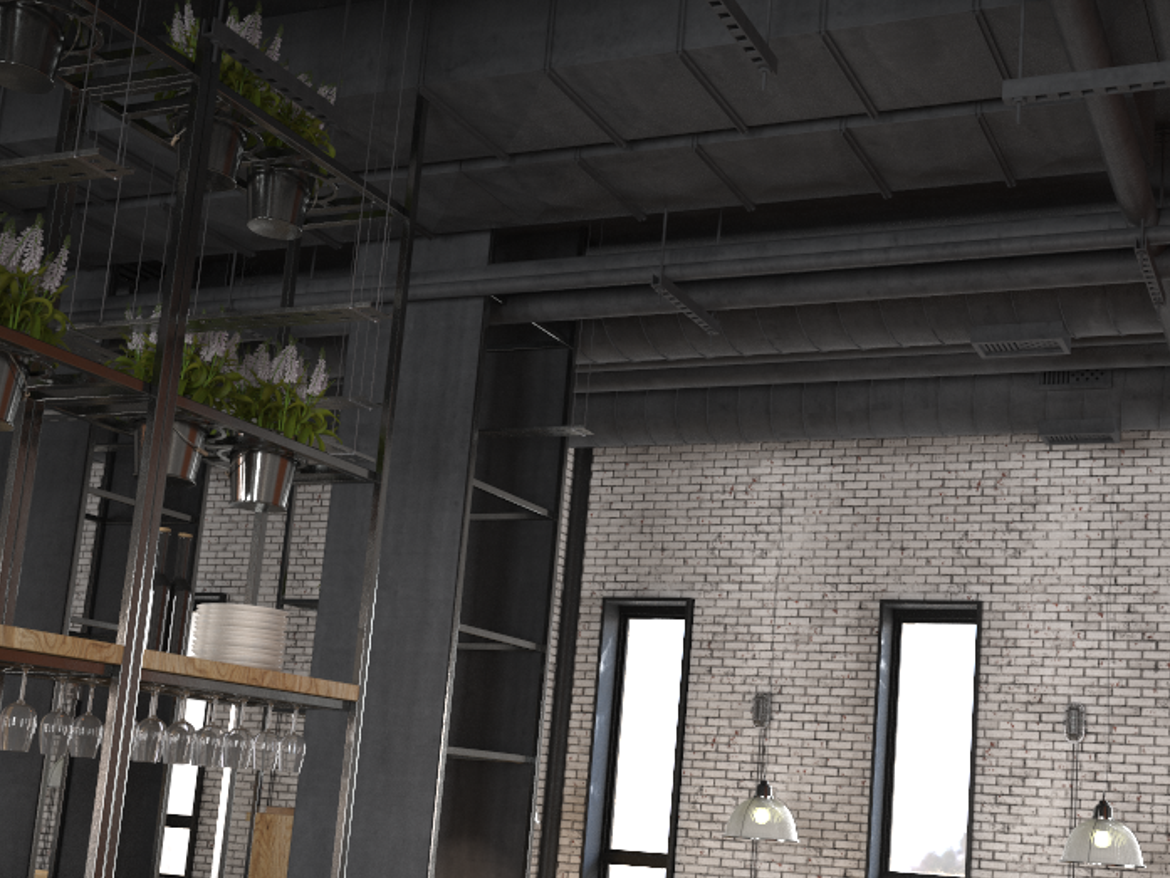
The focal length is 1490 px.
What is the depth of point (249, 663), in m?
5.63
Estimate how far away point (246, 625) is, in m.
5.65
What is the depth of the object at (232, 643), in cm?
566.6
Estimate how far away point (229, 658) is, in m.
5.64
